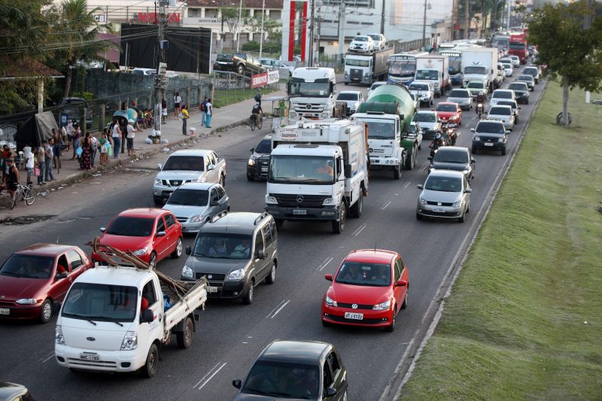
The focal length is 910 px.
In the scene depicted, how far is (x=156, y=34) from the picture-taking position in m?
66.1

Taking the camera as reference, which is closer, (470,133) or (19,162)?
(19,162)

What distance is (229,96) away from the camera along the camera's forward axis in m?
70.4

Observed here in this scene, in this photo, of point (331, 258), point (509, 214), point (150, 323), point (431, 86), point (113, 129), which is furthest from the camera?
point (431, 86)

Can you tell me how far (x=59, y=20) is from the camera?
55.7 metres

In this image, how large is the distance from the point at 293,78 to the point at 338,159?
26.7 metres

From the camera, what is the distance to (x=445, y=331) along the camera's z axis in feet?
67.6

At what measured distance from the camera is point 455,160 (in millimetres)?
39156

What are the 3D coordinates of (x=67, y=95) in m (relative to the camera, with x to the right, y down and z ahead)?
(-15.44, -6.91, 60.34)

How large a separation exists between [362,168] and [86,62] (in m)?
36.0

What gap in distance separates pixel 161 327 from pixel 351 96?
147 ft

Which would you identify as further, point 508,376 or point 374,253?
point 374,253

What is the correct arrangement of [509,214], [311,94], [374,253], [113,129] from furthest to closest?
[311,94] → [113,129] → [509,214] → [374,253]

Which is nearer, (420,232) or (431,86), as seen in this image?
(420,232)

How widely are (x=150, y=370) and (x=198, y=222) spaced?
12074 mm

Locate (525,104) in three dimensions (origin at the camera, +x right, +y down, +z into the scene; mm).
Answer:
(18583, -7906, 75562)

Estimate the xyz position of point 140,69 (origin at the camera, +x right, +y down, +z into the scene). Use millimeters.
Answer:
(-13291, -10832, 75562)

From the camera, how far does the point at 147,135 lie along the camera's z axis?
165ft

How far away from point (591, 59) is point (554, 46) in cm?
279

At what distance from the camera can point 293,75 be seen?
55406 millimetres

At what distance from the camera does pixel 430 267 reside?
2647 centimetres

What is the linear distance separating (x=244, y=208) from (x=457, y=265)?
9510 mm

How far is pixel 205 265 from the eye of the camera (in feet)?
71.8
